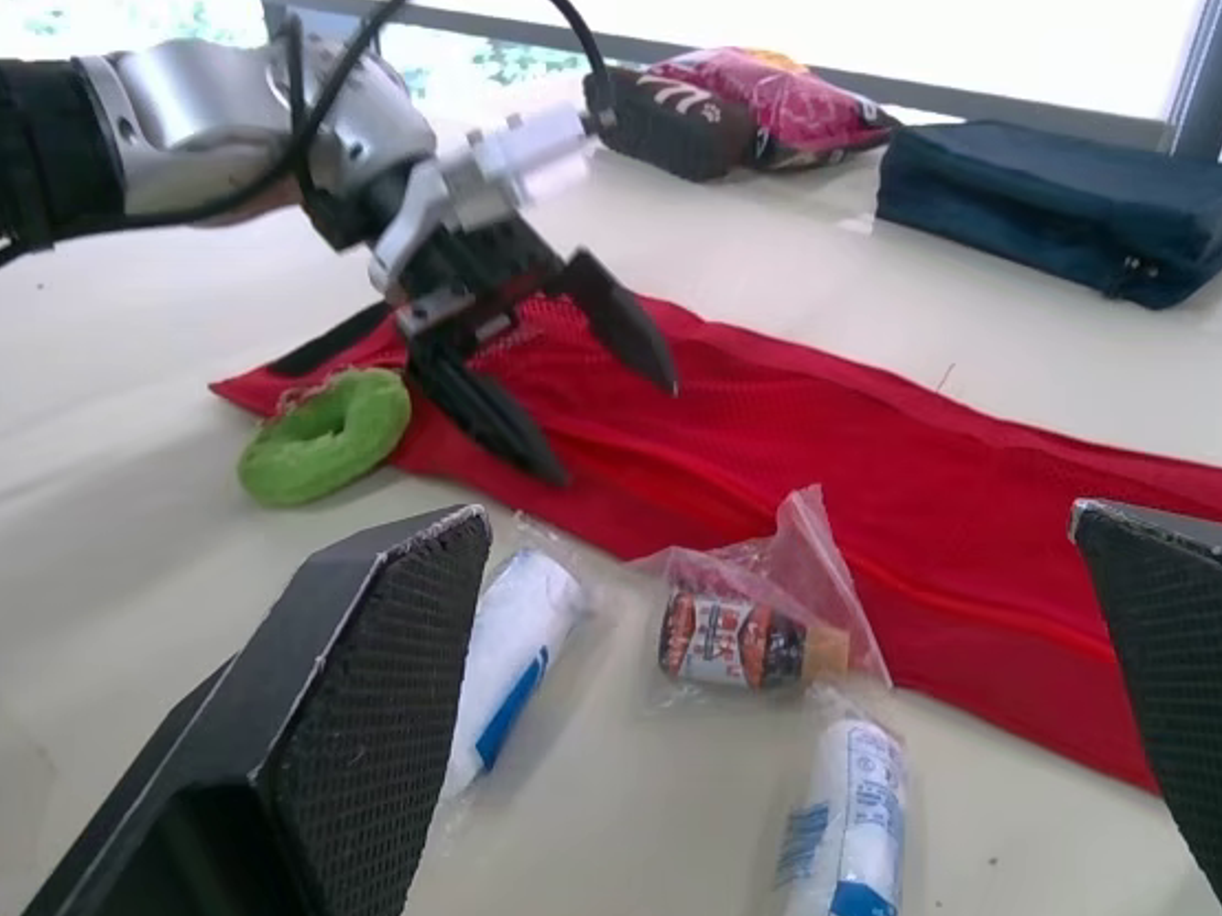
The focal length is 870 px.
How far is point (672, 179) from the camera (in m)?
0.692
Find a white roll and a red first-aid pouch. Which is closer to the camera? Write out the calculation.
White roll: pixel (842, 859), depth: about 21.6 cm
Red first-aid pouch: pixel (947, 498), depth: about 35.5 cm
Depths: 21.6 < 35.5
Closer to the camera: white roll
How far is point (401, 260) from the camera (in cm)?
34.1
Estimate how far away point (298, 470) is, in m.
0.350
